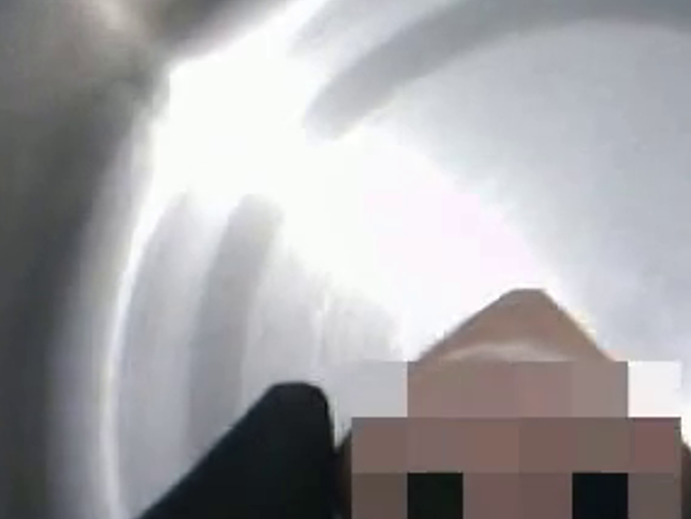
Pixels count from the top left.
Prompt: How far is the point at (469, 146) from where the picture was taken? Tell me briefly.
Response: 16 cm.

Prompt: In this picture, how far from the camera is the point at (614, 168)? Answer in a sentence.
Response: The camera is 16 cm from the point at (614, 168).

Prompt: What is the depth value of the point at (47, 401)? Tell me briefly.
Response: About 16 cm from the camera.

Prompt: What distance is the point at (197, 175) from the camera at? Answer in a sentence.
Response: The depth is 17 cm.

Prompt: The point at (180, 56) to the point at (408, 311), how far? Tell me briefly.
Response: Straight line: 5 cm.

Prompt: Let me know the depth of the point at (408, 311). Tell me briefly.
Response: 16 cm, roughly.

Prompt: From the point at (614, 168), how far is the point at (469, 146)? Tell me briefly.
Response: Approximately 2 cm.

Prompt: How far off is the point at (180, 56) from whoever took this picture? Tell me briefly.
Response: Estimated at 16 cm.

